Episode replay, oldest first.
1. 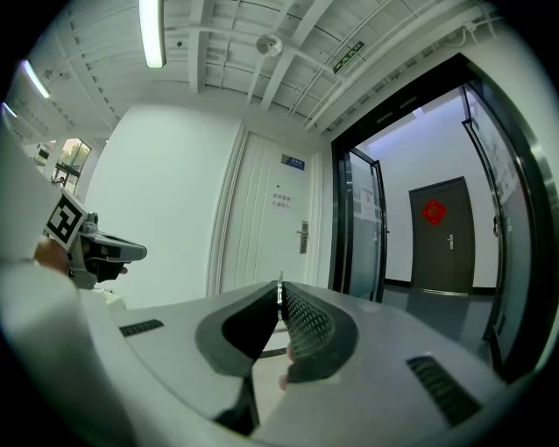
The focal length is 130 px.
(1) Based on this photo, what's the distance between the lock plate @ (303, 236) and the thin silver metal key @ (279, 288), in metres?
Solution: 1.29
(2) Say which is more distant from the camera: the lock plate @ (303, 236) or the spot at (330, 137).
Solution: spot at (330, 137)
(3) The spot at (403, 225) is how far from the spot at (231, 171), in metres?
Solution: 3.44
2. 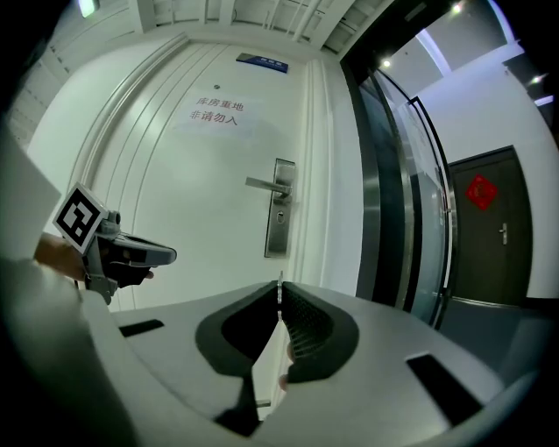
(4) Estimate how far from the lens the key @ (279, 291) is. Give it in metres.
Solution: 0.10
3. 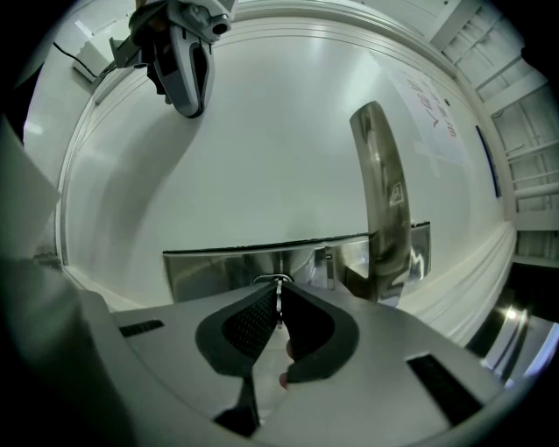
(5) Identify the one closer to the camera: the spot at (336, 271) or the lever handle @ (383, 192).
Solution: lever handle @ (383, 192)
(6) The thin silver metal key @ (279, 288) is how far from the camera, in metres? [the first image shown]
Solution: 0.10
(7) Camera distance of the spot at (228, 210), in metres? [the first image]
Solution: 1.10
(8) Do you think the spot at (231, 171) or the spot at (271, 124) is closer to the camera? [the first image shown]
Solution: spot at (231, 171)
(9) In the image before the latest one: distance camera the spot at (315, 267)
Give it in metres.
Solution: 0.40
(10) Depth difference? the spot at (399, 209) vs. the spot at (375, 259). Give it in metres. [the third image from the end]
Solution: 0.97
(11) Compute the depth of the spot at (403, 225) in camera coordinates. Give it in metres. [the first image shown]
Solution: 2.30
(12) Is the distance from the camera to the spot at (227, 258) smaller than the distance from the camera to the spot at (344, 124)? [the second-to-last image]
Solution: yes
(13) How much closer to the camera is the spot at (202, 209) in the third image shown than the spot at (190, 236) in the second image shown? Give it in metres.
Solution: 0.22
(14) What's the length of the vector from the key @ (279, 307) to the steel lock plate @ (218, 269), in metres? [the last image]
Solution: 0.07
